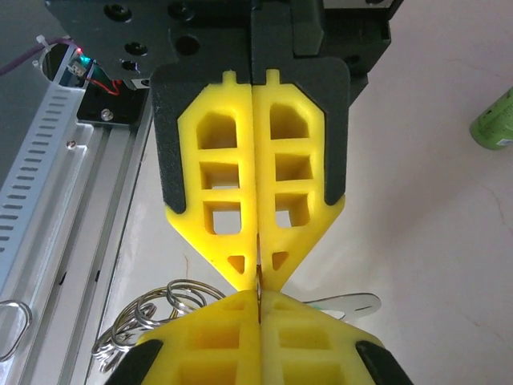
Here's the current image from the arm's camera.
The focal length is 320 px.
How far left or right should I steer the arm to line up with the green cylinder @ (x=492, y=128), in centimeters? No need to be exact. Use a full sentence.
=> The horizontal offset in the image from the tool tip to the green cylinder @ (x=492, y=128) is 28 centimeters to the right.
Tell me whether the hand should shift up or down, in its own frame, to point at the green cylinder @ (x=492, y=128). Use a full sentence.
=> To aim directly at the green cylinder @ (x=492, y=128), the end effector must shift, in its own frame, down.
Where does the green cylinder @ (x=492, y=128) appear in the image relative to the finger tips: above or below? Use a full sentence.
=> The green cylinder @ (x=492, y=128) appears above the finger tips in the image.
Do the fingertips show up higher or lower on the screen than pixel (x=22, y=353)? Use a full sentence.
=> The fingertips are higher in the photo.
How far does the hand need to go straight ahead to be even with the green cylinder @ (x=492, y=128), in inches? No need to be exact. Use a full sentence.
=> The axial distance from the jaws to the green cylinder @ (x=492, y=128) is 12 inches.
